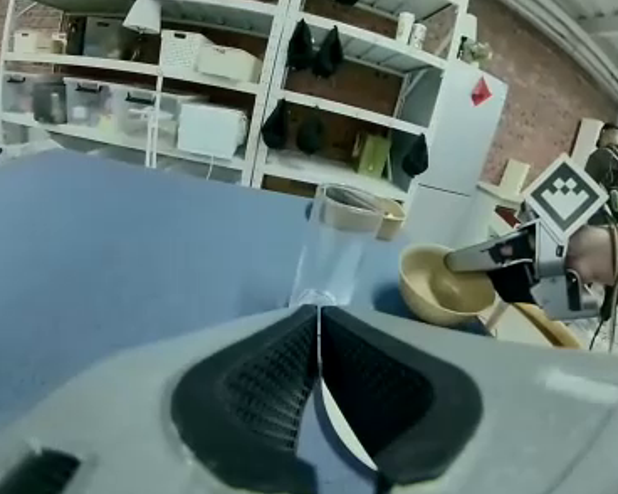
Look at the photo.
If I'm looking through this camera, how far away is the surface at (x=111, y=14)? Around 41.7 in.
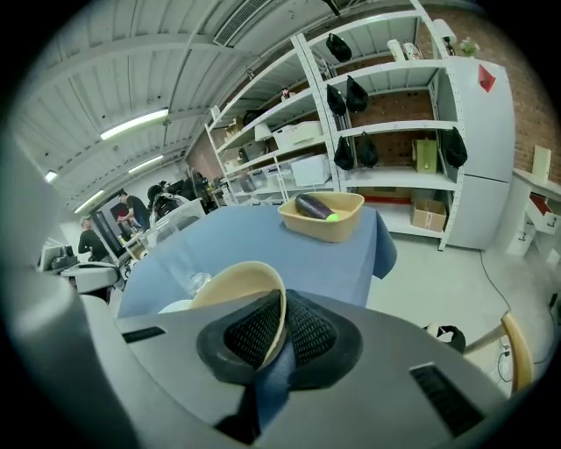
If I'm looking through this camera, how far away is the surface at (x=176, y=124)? Around 93.6 in.
